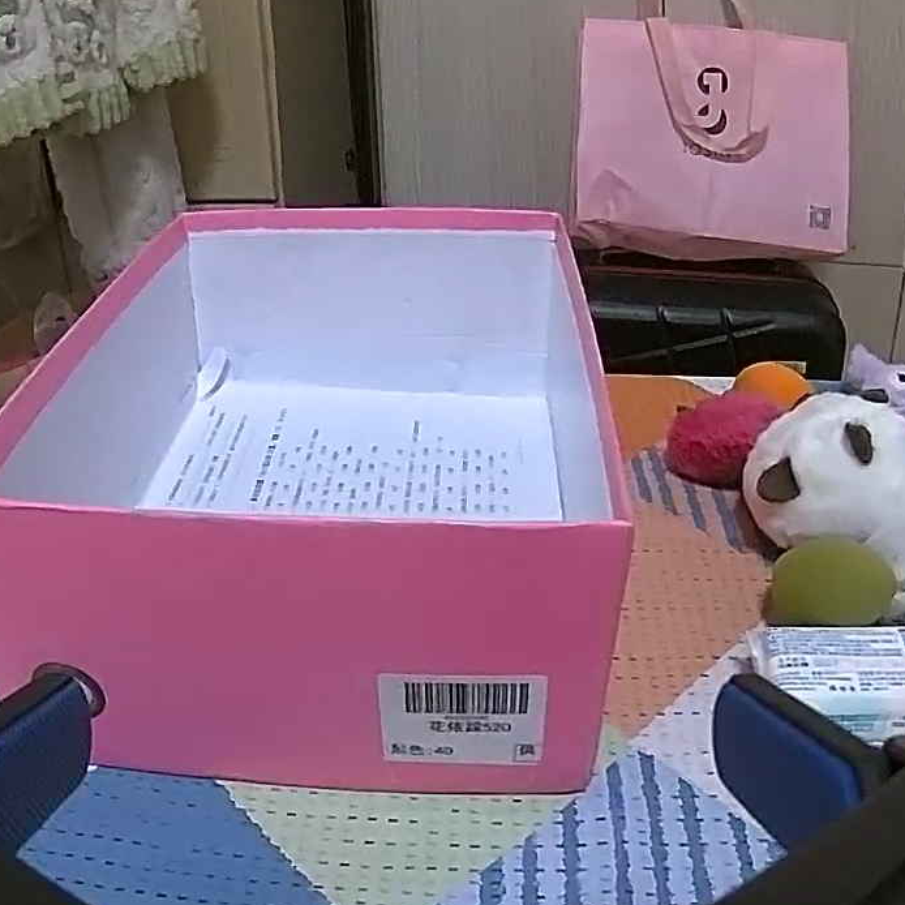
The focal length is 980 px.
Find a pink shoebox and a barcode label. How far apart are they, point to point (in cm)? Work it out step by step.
Pink shoebox: pixel (292, 620), depth ≈ 27.0 cm
Barcode label: pixel (468, 715), depth ≈ 28.2 cm
Offset across the image ≈ 5.9 cm
Depth offset = 28.2 − 27.0 = 1.2 cm
Distance = √(offset across the image² + depth offset²) = √(5.9² + 1.2²) = 6.0 cm
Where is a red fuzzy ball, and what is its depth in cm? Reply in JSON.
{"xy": [711, 432], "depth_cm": 44.2}
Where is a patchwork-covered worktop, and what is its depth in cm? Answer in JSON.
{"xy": [252, 863], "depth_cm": 28.2}
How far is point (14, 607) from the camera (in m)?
0.281
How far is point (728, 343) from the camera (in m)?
0.999
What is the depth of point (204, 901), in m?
0.267
